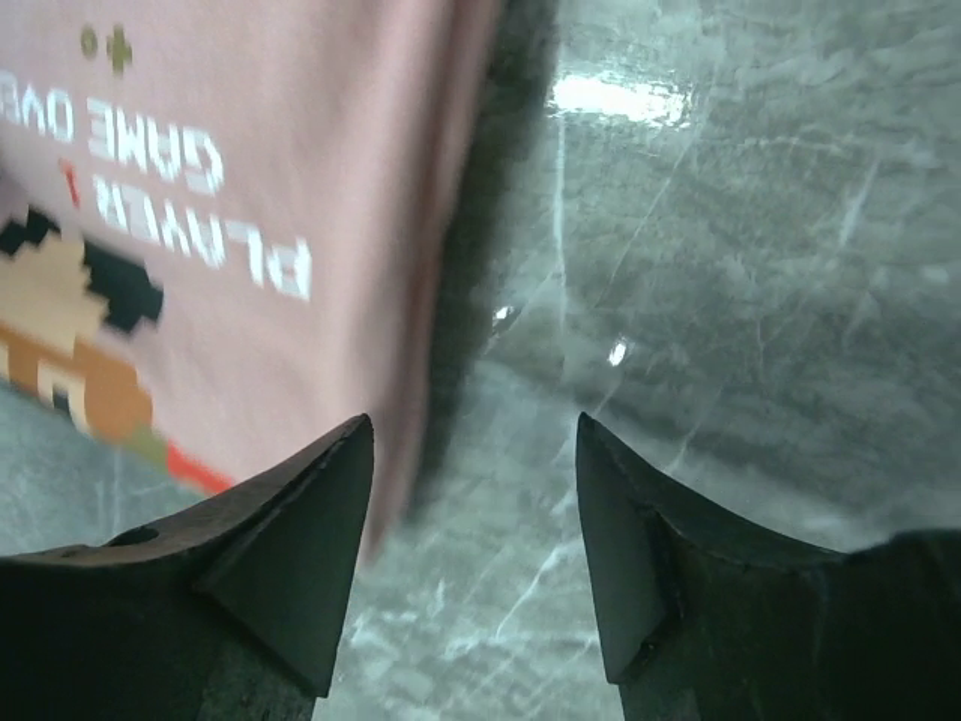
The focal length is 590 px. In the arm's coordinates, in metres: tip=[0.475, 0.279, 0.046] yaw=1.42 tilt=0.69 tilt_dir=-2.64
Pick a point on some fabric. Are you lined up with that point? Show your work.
Fabric: pixel (231, 171)
Going straight down, the gripper lands at: (516, 393)
Gap right in the picture ≈ -0.065 m
Gap up in the picture ≈ 0.062 m
Picture right, in the arm's axes = (cos(yaw), sin(yaw)) = (cos(1.42), sin(1.42)) = (0.150, 0.989)
Picture up, in the arm's axes = (-sin(yaw), cos(yaw)) = (-0.989, 0.150)
Move = gap right × picture right + gap up × picture up = -0.065 × (0.150, 0.989) + 0.062 × (-0.989, 0.150) = (-0.071, -0.055) m
Goal = tip + move = (0.475, 0.279) + (-0.071, -0.055) = (0.404, 0.224) m
Length of the move = √((-0.071)² + (-0.055)²) = 0.090 m
Lined up (within 0.02 m)? 0.090 ≥ 0.02, so no
